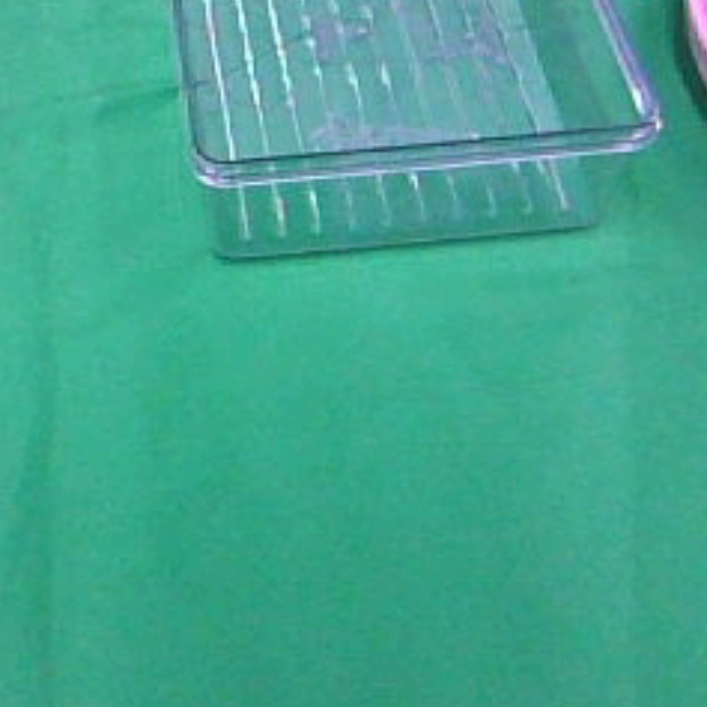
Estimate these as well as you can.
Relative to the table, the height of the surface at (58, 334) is 0.0cm.
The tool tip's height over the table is 24.5cm.
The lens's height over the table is 35.8cm.
